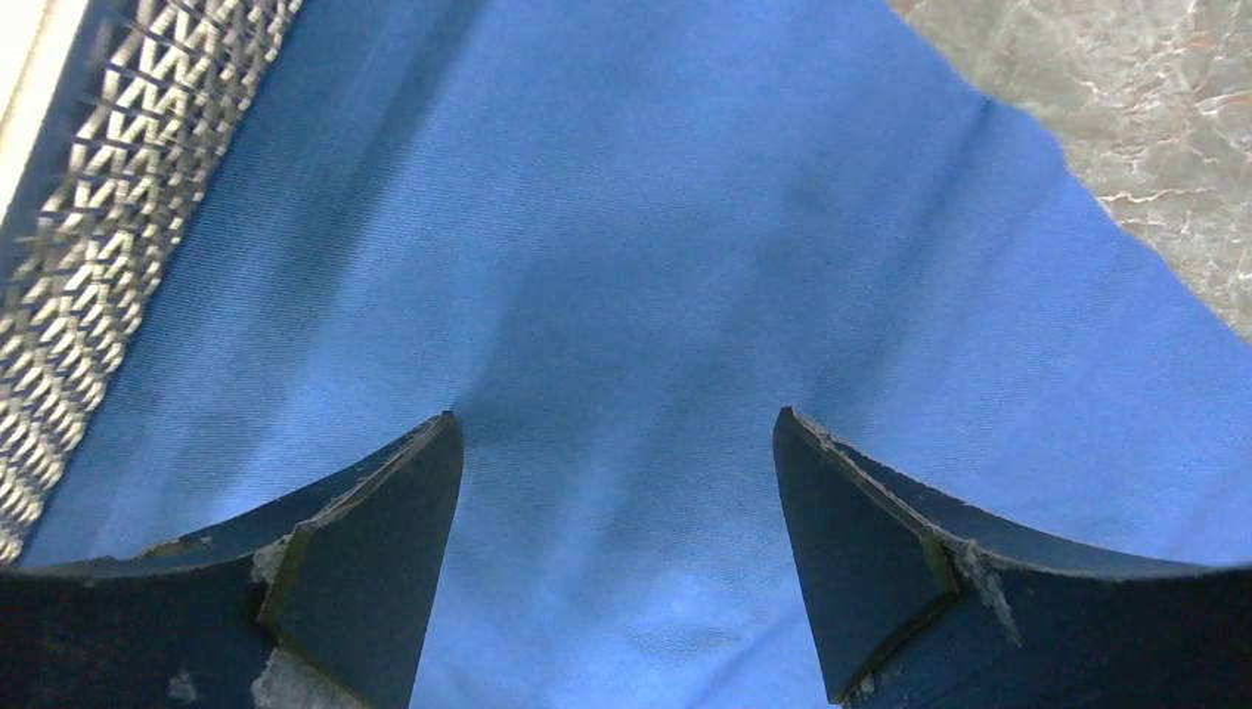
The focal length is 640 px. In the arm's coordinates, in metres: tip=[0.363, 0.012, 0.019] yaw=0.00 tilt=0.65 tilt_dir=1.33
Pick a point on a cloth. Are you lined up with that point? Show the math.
Cloth: pixel (614, 225)
Spot straight below the gripper: (609, 414)
Error right in the image ≈ 0.002 m
Error up in the image ≈ 0.046 m
Image right, in the arm's axes = (cos(yaw), sin(yaw)) = (cos(0.00), sin(0.00)) = (1.000, 0.000)
Image up, in the arm's axes = (-sin(yaw), cos(yaw)) = (0.000, 1.000)
Move = error right × image right + error up × image up = 0.002 × (1.000, 0.000) + 0.046 × (0.000, 1.000) = (0.002, 0.046) m
Target = tip + move = (0.363, 0.012) + (0.002, 0.046) = (0.365, 0.058) m
Distance to move = √(0.002² + 0.046²) = 0.046 m
Lined up (within 0.02 m)? 0.046 ≥ 0.02, so no
